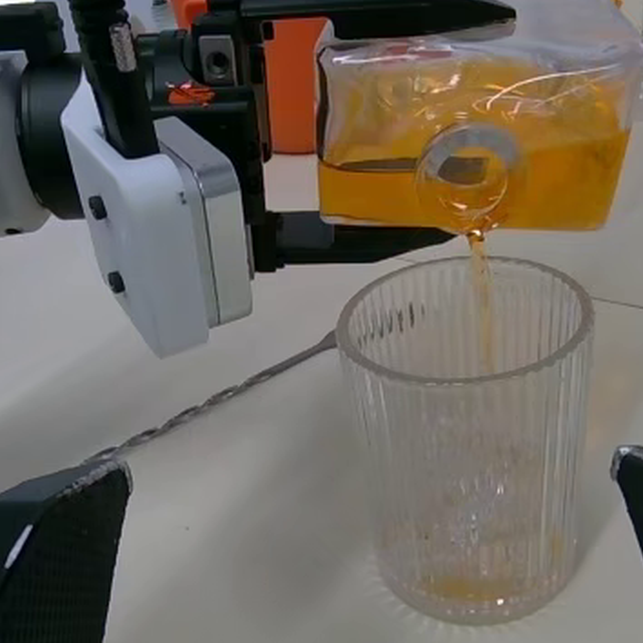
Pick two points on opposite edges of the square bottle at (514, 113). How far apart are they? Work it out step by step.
Actual span ≈ 8.1 cm
Edge pixels: (318, 113), (631, 113)
Span in pixels = 631 - 318 = 313 px
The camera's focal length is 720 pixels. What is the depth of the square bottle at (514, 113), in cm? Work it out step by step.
Depth = focal length × actual span / span in pixels = 720 × 8.1 / 313 = 18.6 cm
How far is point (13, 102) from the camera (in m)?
0.203
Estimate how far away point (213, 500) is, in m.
0.282
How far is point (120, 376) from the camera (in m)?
0.370
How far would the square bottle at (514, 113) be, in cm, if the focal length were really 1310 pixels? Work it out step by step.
Depth = focal length × actual span / span in pixels = 1310 × 8.1 / 313 = 33.9 cm
